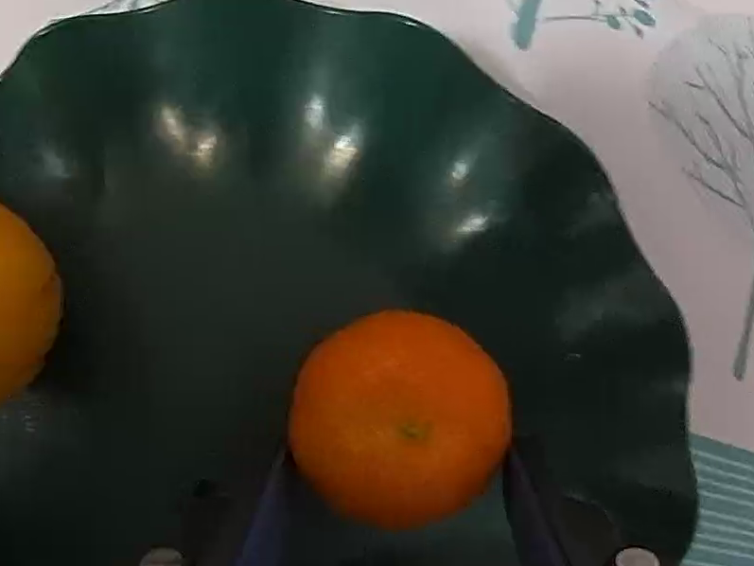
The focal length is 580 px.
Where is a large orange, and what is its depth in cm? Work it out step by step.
Location: (402, 403)
Endpoints: (318, 492), (479, 346)
Span in pixels = √((479 − 318)² + (492 − 346)²) = 217 px
Real span ≈ 4.3 cm
Depth = focal length × real span / span in pixels = 580 × 4.3 / 217 = 11.5 cm
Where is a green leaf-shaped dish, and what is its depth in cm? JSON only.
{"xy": [239, 168], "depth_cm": 13.4}
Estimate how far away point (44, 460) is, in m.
0.131
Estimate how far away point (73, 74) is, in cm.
12.1
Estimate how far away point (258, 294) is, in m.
0.136
